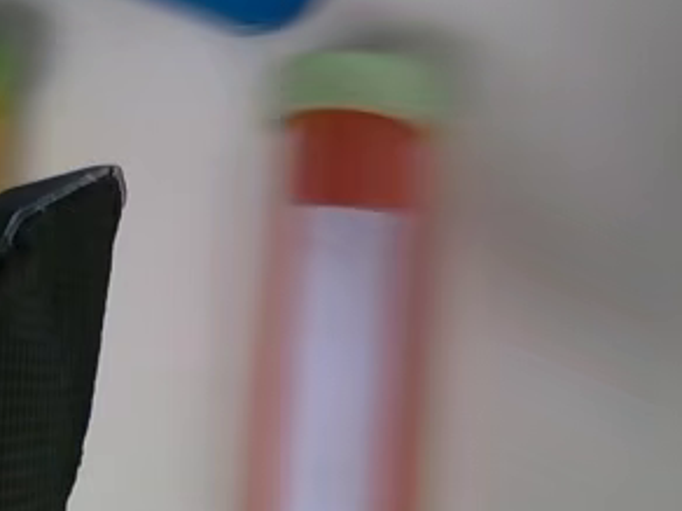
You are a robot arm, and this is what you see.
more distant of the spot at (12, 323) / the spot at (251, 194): spot at (251, 194)
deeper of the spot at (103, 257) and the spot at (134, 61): spot at (134, 61)
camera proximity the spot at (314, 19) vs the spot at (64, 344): spot at (64, 344)
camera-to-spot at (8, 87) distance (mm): 202
